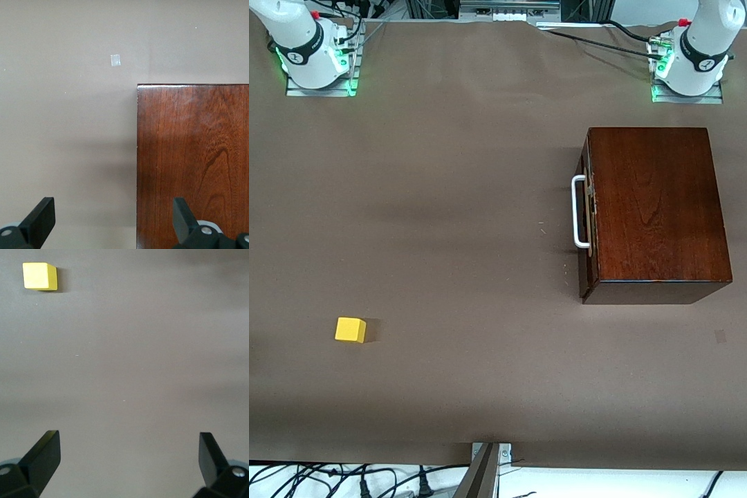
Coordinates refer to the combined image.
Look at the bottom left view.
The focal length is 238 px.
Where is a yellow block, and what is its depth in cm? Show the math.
Location: (39, 275)
Opposite edges: (23, 276), (57, 276)
Size in the image = 57 − 23 = 34 px
Actual size ≈ 6.6 cm
Depth = focal length × actual size ÷ size in the image = 238 × 6.6 ÷ 34 = 46.2 cm
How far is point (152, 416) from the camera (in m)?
0.572
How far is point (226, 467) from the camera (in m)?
0.113
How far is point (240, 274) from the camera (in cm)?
51.2
